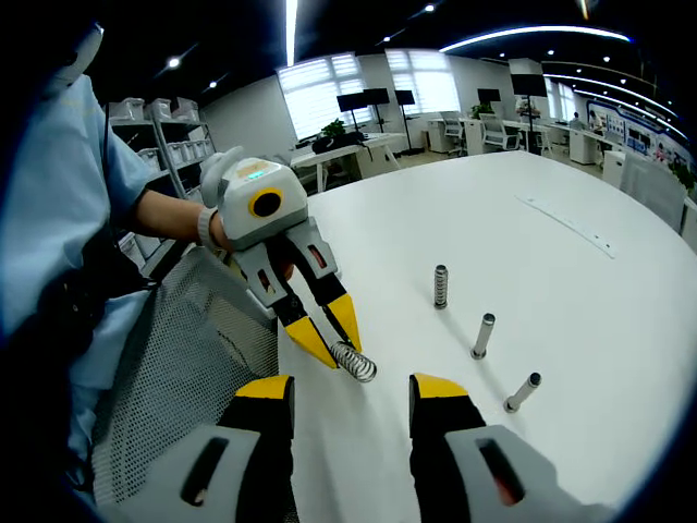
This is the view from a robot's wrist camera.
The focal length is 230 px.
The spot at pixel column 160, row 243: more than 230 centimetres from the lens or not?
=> No.
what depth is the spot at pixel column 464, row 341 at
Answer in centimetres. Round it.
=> 23 centimetres.
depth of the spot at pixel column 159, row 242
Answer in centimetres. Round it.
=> 132 centimetres.
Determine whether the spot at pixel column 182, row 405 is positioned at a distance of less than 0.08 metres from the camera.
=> No.
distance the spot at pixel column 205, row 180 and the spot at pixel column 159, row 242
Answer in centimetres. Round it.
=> 183 centimetres.
